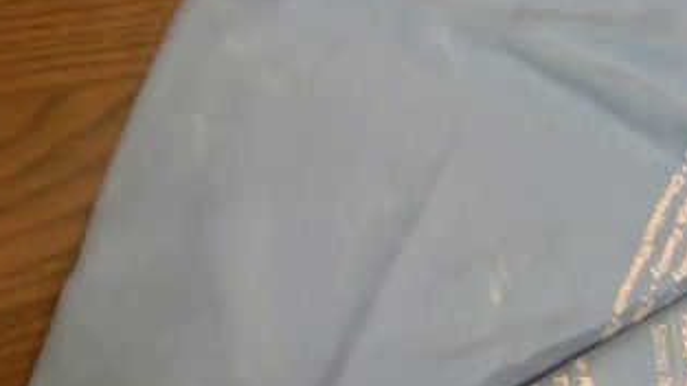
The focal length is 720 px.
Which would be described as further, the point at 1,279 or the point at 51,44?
the point at 51,44

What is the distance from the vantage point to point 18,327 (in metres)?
0.223

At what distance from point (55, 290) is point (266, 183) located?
8.2cm

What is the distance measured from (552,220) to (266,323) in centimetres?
11.3

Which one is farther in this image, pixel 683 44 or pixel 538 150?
pixel 683 44

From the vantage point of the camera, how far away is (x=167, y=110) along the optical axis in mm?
252

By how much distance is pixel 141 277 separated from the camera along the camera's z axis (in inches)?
9.32

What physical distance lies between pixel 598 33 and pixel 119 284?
206 millimetres

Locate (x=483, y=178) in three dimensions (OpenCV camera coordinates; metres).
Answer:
(0.050, -0.004, 0.276)

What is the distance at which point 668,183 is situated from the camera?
29.3 centimetres

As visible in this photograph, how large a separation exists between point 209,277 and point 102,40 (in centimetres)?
9.4

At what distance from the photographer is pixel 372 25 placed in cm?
27.9

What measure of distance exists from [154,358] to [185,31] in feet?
0.388

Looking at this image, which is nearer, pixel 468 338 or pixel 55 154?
pixel 55 154

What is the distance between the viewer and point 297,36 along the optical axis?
0.271 m

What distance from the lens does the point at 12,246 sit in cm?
22.8

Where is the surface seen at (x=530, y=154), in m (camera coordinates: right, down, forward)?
(0.068, -0.013, 0.282)

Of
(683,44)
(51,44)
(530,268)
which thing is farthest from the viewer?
(683,44)

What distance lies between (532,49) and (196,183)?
13.9cm

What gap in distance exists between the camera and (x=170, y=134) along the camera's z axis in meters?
0.251

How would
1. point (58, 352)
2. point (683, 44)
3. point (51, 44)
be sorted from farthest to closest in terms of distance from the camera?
point (683, 44) → point (51, 44) → point (58, 352)

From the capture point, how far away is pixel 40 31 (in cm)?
24.8

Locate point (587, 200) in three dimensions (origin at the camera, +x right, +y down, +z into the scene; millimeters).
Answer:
(89, 4, 284)
